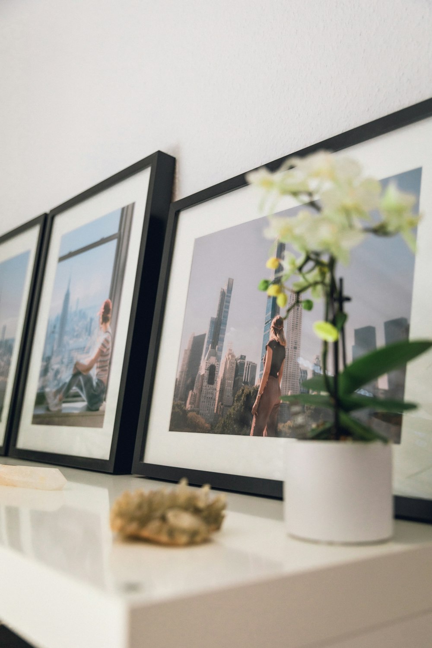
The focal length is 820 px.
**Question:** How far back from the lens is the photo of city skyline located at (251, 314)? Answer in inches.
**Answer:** 44.4

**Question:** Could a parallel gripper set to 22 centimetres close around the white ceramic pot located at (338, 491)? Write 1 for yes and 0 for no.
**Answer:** 1

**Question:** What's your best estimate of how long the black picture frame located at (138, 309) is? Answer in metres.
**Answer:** 0.508

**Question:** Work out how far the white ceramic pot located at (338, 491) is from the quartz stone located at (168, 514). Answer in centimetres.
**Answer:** 16.2

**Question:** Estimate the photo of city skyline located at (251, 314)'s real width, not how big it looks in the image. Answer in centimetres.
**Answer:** 35.7

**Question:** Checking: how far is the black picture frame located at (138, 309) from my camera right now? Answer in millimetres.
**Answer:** 1278

